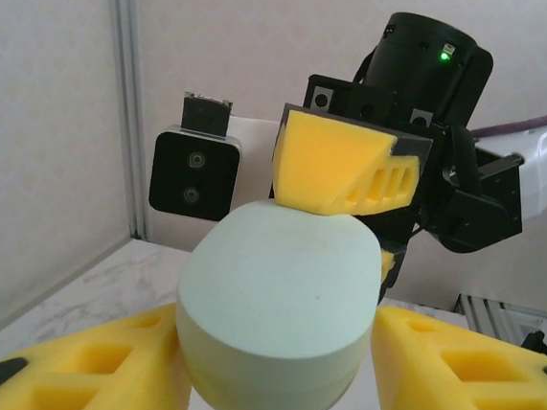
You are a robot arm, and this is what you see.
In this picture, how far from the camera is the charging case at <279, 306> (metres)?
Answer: 0.069 metres
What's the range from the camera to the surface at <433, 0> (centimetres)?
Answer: 57.8 centimetres
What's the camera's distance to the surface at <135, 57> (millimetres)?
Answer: 749 millimetres
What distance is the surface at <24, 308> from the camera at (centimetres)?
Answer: 62.7 centimetres
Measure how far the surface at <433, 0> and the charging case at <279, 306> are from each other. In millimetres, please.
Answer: 661 millimetres
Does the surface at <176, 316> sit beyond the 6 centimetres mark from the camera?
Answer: Yep
